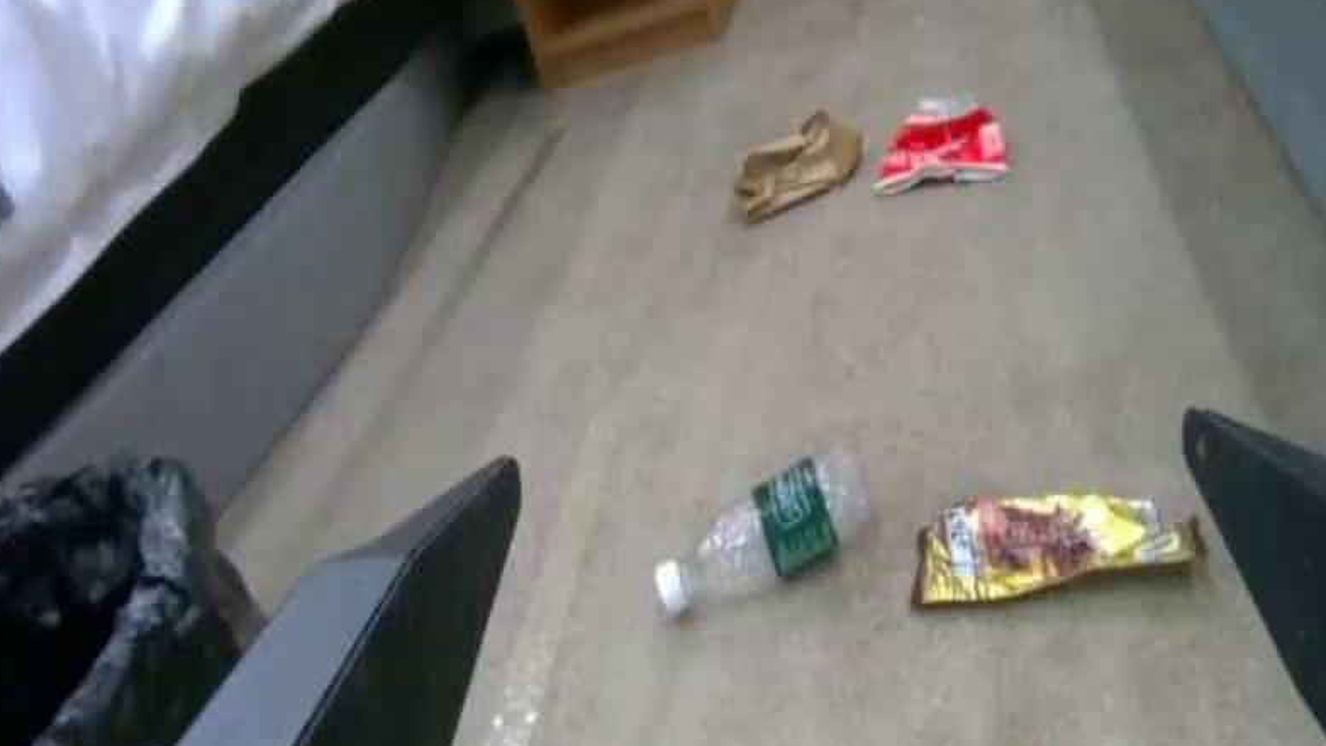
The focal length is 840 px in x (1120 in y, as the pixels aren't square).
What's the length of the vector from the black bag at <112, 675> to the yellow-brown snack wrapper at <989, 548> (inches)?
20.6
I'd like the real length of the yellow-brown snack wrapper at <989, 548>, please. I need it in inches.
7.8
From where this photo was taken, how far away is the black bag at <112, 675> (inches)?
14.1
